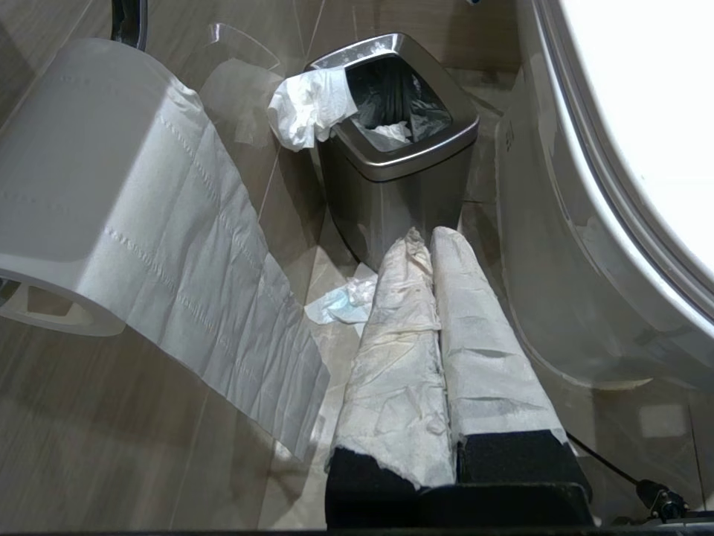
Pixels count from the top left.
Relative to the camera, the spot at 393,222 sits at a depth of 68.7 centimeters.
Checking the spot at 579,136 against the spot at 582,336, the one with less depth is the spot at 579,136.
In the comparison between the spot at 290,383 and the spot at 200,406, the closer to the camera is the spot at 290,383.
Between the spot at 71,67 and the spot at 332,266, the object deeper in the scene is the spot at 332,266.
